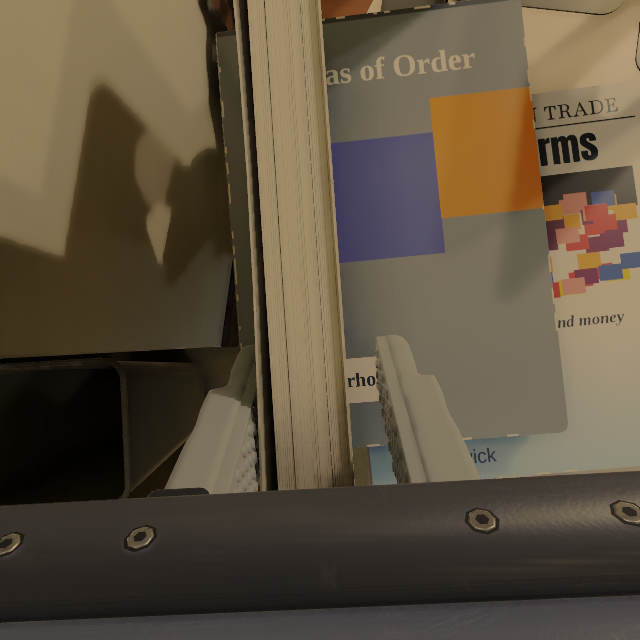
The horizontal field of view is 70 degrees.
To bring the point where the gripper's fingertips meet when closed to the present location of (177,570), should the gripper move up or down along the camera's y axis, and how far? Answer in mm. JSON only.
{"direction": "down", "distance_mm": 18}

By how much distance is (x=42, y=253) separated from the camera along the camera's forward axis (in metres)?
0.295

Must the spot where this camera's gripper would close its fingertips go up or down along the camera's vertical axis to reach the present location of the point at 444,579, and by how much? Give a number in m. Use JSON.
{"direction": "down", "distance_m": 0.017}

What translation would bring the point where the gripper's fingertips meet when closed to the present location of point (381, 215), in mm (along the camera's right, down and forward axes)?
(37, -81, 119)

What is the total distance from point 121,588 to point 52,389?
2.198 ft

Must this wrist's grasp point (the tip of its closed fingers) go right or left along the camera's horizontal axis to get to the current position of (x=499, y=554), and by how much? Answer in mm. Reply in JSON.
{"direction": "right", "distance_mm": 22}

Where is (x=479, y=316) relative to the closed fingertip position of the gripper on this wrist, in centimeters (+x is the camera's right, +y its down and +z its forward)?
(9.5, -1.8, 11.3)

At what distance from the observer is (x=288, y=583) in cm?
5.9

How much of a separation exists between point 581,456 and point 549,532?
0.899 ft

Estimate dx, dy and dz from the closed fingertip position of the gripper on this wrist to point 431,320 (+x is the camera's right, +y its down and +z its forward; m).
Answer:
(0.066, -0.016, 0.114)

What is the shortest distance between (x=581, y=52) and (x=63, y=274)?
0.408 m

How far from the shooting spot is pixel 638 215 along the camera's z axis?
298mm

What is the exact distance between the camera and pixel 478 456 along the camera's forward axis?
11.71 inches

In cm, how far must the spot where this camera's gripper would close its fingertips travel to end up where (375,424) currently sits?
12.7

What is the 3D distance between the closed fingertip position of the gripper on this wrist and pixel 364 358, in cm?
11.9

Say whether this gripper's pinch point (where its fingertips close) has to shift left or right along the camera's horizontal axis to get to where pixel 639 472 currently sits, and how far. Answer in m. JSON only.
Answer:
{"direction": "right", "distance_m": 0.049}

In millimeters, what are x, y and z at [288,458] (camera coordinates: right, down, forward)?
(-8, 37, 122)

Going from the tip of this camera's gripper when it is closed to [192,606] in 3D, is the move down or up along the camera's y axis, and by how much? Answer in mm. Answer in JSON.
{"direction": "down", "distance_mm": 21}

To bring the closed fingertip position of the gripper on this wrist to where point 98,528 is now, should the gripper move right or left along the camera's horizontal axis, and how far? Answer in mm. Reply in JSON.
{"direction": "left", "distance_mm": 36}

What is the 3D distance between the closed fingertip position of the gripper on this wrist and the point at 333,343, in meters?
0.042
